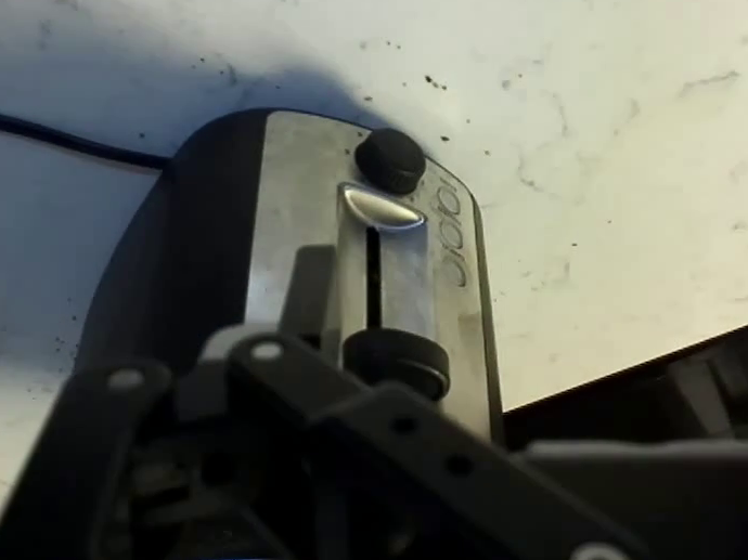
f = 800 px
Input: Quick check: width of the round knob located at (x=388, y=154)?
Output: 1.1 in wide.
